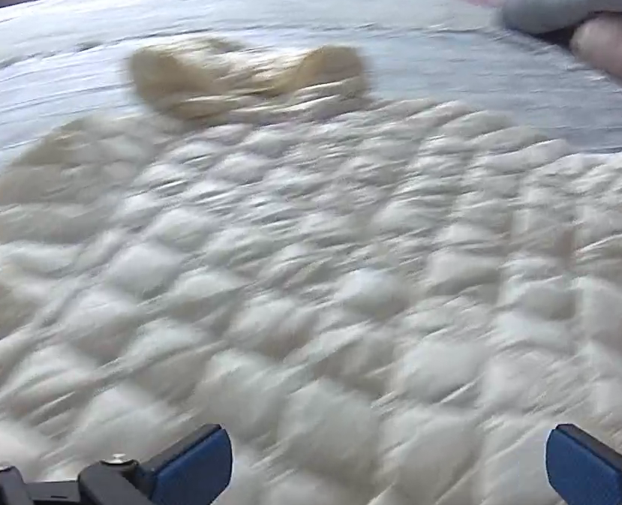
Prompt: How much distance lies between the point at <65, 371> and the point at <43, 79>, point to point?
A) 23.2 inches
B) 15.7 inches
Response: A)

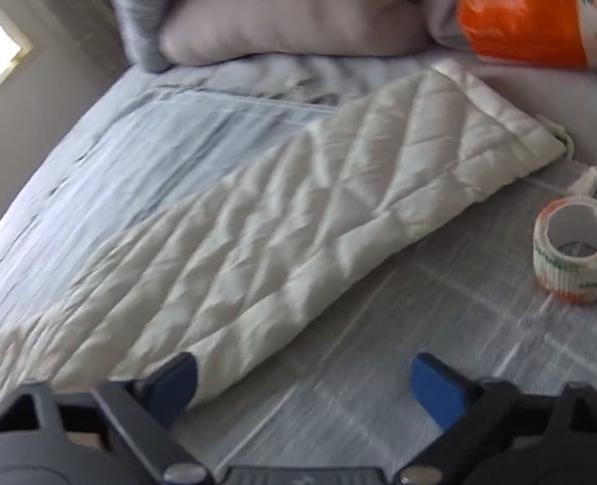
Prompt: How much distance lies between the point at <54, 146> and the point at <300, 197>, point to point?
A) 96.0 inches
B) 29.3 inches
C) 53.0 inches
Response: A)

